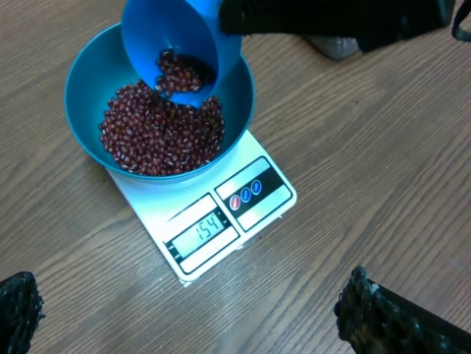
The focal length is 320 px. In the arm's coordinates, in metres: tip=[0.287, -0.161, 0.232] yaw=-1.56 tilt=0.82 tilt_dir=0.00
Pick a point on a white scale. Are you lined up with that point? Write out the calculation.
White scale: pixel (204, 212)
Spot straight below the gripper: (189, 297)
Gap right in the image ≈ 0.014 m
Gap up in the image ≈ 0.082 m
Image right, in the arm's axes = (cos(yaw), sin(yaw)) = (cos(-1.56), sin(-1.56)) = (0.011, -1.000)
Image up, in the arm's axes = (-sin(yaw), cos(yaw)) = (1.000, 0.011)
Move = gap right × image right + gap up × image up = 0.014 × (0.011, -1.000) + 0.082 × (1.000, 0.011) = (0.082, -0.013) m
New position = tip + move = (0.287, -0.161) + (0.082, -0.013) = (0.369, -0.174) m
Distance to move = √(0.082² + (-0.013)²) = 0.083 m
Lined up (within 0.02 m)? 0.083 ≥ 0.02, so no
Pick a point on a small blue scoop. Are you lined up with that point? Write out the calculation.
Small blue scoop: pixel (176, 25)
Spot straight below the gripper: (189, 297)
Gap right in the image ≈ -0.014 m
Gap up in the image ≈ 0.186 m
Image right, in the arm's axes = (cos(yaw), sin(yaw)) = (cos(-1.56), sin(-1.56)) = (0.011, -1.000)
Image up, in the arm's axes = (-sin(yaw), cos(yaw)) = (1.000, 0.011)
Move = gap right × image right + gap up × image up = -0.014 × (0.011, -1.000) + 0.186 × (1.000, 0.011) = (0.186, 0.016) m
New position = tip + move = (0.287, -0.161) + (0.186, 0.016) = (0.473, -0.145) m
Distance to move = √(0.186² + 0.016²) = 0.187 m
Lined up (within 0.02 m)? 0.187 ≥ 0.02, so no
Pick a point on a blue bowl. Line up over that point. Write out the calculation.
Blue bowl: pixel (101, 73)
Spot straight below the gripper: (189, 297)
Gap right in the image ≈ -0.092 m
Gap up in the image ≈ 0.207 m
Image right, in the arm's axes = (cos(yaw), sin(yaw)) = (cos(-1.56), sin(-1.56)) = (0.011, -1.000)
Image up, in the arm's axes = (-sin(yaw), cos(yaw)) = (1.000, 0.011)
Move = gap right × image right + gap up × image up = -0.092 × (0.011, -1.000) + 0.207 × (1.000, 0.011) = (0.206, 0.094) m
New position = tip + move = (0.287, -0.161) + (0.206, 0.094) = (0.493, -0.067) m
Distance to move = √(0.206² + 0.094²) = 0.226 m
Lined up already (within 0.02 m)? 0.226 ≥ 0.02, so no
